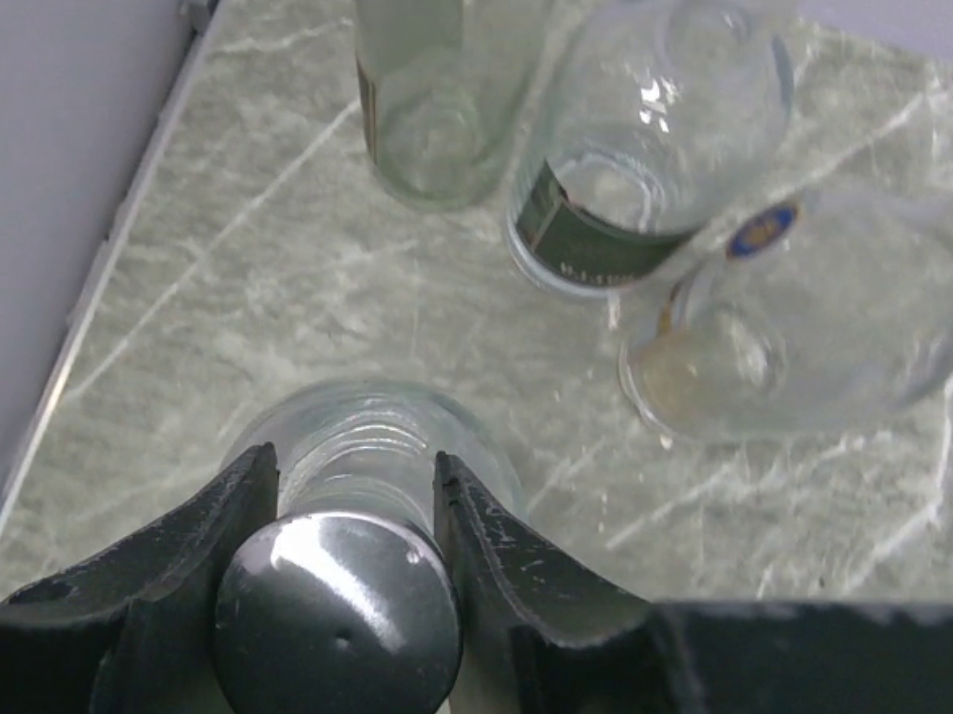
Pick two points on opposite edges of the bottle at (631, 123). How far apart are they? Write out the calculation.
True span ≈ 8.7 cm
Endpoints: (547, 92), (761, 172)
Span in the image = √((761 - 547)² + (172 - 92)²) = 228 px
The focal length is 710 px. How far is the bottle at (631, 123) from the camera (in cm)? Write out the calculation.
Depth = focal length · true span / span in the image = 710 · 8.7 / 228 = 27.1 cm
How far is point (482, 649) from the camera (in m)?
0.075
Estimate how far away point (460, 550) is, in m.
0.095
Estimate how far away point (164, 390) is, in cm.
39.1
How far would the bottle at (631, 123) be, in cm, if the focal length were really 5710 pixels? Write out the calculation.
Depth = focal length · true span / span in the image = 5710 · 8.7 / 228 = 217.9 cm
